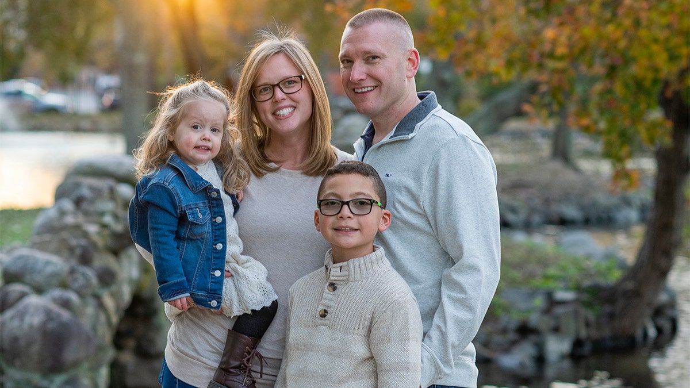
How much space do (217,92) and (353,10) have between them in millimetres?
6258

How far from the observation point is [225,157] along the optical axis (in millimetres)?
2504

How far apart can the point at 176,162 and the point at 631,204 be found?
15801 millimetres

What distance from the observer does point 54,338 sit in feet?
16.3

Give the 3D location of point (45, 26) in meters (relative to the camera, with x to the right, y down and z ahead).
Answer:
(-4.86, -2.71, 12.52)

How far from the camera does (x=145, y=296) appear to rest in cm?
721

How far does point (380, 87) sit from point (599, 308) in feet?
23.1

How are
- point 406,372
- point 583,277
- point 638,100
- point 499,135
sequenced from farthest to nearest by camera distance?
point 499,135 > point 583,277 > point 638,100 > point 406,372

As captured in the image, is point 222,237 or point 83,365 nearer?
point 222,237

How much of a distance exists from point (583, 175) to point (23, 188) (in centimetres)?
1278

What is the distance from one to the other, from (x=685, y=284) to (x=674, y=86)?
4270 millimetres

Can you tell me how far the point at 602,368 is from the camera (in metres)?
7.95

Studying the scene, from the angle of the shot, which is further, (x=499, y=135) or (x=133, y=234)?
(x=499, y=135)

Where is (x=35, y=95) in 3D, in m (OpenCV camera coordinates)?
(-15.55, -4.97, 38.81)

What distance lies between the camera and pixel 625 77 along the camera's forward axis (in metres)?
6.84

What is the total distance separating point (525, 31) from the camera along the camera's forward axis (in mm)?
7625

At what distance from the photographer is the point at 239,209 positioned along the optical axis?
7.98 ft

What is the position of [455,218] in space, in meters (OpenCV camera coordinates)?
(0.29, 0.07, 2.05)

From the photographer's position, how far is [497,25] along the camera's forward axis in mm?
8273

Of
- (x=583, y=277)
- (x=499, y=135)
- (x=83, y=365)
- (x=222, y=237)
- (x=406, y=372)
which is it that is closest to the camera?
(x=406, y=372)

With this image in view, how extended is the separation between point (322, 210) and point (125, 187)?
16.5 ft

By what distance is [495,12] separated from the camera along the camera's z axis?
27.3 feet

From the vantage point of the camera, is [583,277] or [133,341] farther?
[583,277]
